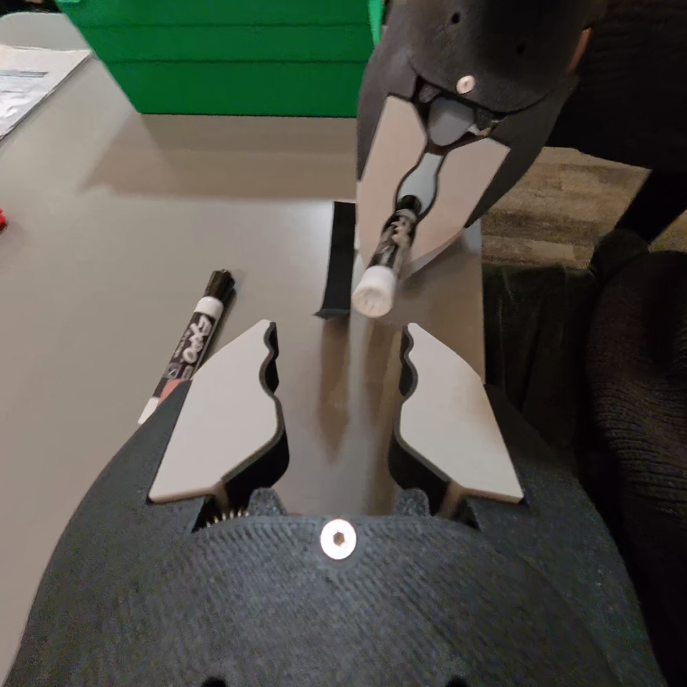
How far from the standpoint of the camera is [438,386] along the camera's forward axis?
0.291 feet

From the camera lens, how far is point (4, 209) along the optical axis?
11.01 inches

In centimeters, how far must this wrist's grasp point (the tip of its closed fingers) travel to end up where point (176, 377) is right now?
11.7

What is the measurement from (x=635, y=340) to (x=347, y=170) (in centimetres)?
28.4

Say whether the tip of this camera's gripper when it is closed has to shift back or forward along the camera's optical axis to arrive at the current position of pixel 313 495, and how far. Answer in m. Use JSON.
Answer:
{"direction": "forward", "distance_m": 0.024}

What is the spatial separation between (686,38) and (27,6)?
334.4 cm

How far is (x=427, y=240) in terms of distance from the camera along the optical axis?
0.569 ft

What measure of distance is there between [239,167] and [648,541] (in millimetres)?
428

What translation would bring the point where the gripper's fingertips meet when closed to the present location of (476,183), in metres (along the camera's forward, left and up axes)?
(0.008, -0.072, 0.076)

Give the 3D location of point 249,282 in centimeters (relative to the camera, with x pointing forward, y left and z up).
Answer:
(23.5, 7.6, 5.0)

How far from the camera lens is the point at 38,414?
193 mm

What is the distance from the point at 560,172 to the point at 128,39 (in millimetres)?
1671

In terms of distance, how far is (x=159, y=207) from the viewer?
10.82 inches

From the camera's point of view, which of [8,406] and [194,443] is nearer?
[194,443]

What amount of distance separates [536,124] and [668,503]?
7.84 inches

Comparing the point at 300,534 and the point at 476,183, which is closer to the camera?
the point at 300,534

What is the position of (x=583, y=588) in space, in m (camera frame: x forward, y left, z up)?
(0.048, -0.040, -0.041)

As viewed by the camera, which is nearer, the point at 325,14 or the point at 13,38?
the point at 325,14

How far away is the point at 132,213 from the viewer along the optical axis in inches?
10.74

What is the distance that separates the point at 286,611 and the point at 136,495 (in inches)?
1.58

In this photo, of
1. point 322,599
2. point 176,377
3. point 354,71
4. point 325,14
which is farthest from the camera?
point 354,71

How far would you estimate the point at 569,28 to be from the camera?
0.12m

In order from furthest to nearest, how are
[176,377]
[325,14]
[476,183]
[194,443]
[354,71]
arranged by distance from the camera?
1. [354,71]
2. [325,14]
3. [176,377]
4. [476,183]
5. [194,443]

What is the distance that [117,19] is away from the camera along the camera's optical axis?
10.27 inches

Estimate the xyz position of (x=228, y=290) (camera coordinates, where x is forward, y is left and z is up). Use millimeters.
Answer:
(222, 89, 41)

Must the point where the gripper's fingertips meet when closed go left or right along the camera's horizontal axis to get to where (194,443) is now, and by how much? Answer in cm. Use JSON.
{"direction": "left", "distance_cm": 3.5}

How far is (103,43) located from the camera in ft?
0.92
